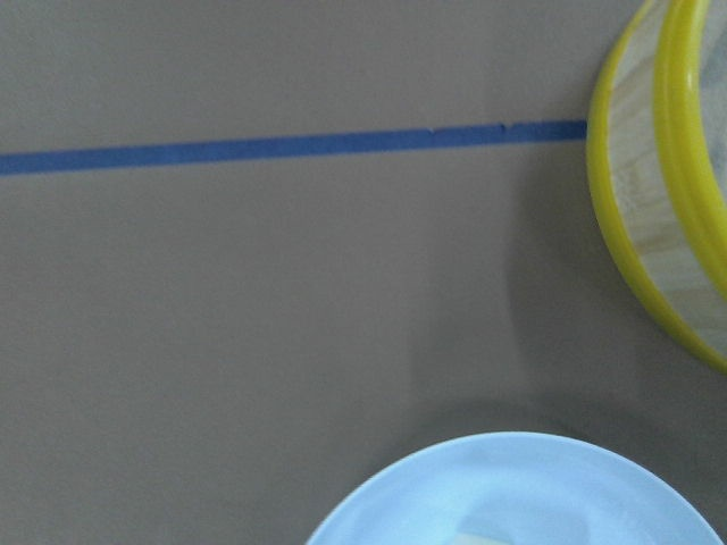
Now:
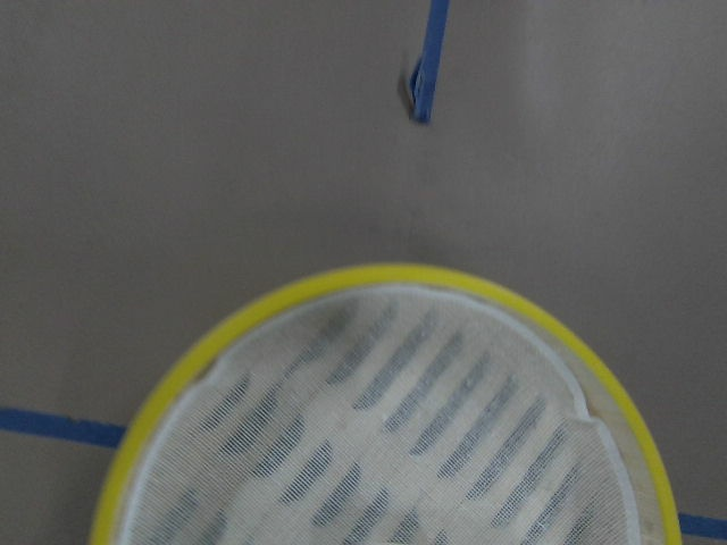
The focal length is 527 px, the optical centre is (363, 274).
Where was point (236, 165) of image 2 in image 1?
out of view
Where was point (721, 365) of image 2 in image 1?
out of view
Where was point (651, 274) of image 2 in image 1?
out of view
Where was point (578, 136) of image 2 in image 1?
out of view
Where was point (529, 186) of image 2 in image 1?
out of view
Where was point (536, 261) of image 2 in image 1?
out of view
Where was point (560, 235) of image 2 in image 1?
out of view
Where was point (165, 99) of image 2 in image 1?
out of view
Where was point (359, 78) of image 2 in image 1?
out of view
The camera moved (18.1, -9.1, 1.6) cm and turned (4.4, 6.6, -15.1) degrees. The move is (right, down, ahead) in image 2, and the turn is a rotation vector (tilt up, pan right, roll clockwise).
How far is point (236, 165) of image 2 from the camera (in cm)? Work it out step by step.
Same point in image 1: out of view, so can't triangulate
Depth ≈ 26.4 cm
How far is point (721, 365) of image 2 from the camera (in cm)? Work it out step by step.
Same point in image 1: out of view, so can't triangulate
Depth ≈ 28.7 cm
